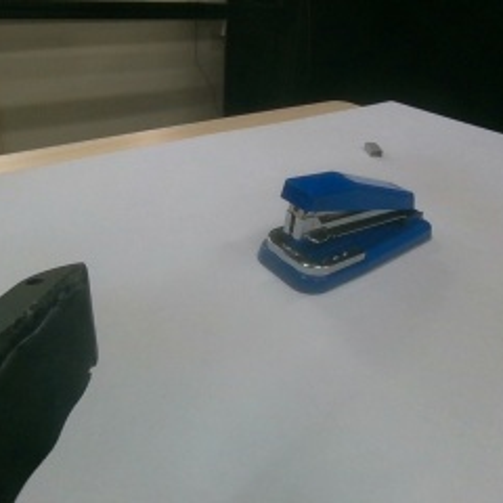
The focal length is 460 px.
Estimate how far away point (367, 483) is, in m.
0.18
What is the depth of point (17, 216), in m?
0.33
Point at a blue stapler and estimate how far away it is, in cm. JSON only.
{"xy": [355, 221], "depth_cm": 30.1}
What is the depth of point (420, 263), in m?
0.32
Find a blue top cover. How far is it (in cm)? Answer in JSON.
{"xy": [330, 191], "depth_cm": 27.0}
